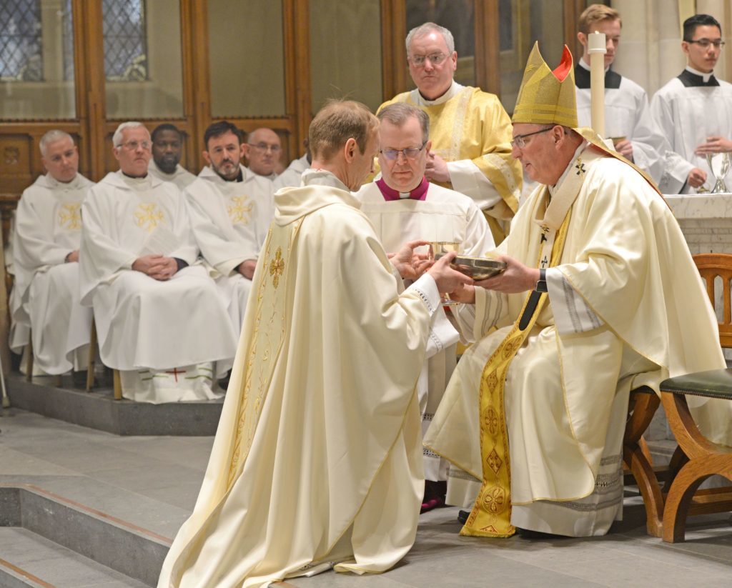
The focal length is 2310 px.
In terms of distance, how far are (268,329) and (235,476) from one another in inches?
19.1

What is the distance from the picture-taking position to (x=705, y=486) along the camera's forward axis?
8.79 meters

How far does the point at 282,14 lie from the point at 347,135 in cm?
1025

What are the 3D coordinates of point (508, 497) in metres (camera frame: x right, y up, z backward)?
(0.46, -0.66, -7.51)

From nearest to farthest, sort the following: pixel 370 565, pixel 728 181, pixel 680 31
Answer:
pixel 370 565 → pixel 728 181 → pixel 680 31

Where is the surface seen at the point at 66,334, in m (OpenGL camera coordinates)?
(-1.89, -0.25, -14.57)

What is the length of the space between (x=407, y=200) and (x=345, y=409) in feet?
7.04

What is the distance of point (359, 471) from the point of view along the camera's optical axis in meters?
6.81

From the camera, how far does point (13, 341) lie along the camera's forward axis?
50.5 ft

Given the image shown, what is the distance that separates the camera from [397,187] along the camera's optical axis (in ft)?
28.7

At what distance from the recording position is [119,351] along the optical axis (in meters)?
13.1

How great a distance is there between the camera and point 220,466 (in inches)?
283

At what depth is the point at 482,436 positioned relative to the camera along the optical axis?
767 centimetres

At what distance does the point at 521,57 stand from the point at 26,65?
364 centimetres

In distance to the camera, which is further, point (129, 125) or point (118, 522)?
point (129, 125)

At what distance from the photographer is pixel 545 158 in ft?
25.7

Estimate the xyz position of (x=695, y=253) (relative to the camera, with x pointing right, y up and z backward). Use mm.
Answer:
(1305, 158, -9156)

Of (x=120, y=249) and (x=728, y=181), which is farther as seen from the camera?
(x=120, y=249)

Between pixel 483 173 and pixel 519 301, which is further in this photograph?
pixel 483 173

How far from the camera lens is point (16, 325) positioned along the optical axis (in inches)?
600

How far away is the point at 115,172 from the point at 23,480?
15.8 ft

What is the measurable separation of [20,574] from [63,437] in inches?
160

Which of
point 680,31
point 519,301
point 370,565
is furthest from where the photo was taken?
point 680,31
